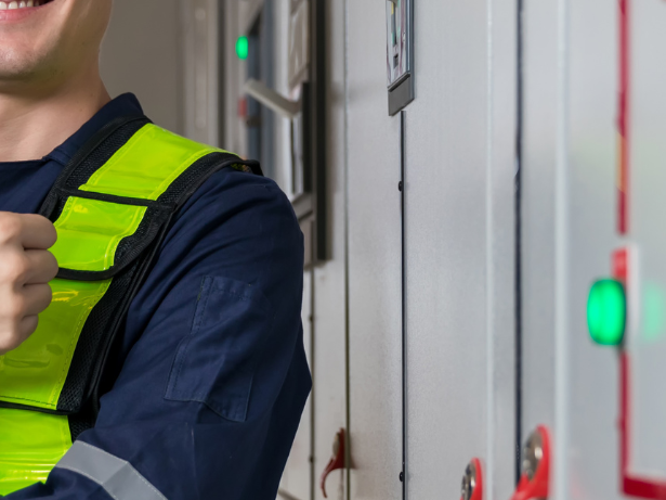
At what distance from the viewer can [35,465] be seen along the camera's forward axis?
134cm

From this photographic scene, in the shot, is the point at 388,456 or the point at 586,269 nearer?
the point at 586,269

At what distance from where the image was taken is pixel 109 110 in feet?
5.11

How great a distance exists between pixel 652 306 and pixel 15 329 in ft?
1.73

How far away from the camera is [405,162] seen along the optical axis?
1.72m

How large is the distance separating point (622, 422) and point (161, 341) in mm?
461

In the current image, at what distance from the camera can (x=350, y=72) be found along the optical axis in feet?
6.99

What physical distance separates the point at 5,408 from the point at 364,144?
2.54ft

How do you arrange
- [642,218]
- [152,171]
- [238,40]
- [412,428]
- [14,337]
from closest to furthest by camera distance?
[642,218] → [14,337] → [152,171] → [412,428] → [238,40]

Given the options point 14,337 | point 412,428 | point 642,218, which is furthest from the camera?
point 412,428

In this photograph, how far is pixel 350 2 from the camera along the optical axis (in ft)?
6.86

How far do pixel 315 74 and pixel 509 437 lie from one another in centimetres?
117

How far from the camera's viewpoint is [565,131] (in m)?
1.11

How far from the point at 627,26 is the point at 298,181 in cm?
155

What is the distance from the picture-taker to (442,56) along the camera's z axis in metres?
1.50

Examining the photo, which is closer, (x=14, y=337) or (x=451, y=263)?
(x=14, y=337)

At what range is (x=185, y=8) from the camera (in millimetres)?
5322

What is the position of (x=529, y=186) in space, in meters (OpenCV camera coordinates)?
(0.16, -0.05, 1.21)

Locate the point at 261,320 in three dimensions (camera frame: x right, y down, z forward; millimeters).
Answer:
(-61, 61, 1305)

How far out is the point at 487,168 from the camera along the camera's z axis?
133cm

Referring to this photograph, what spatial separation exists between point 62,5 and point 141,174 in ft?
0.66

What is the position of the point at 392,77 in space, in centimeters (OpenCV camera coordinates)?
(7, -20, 176)

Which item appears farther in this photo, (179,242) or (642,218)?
(179,242)
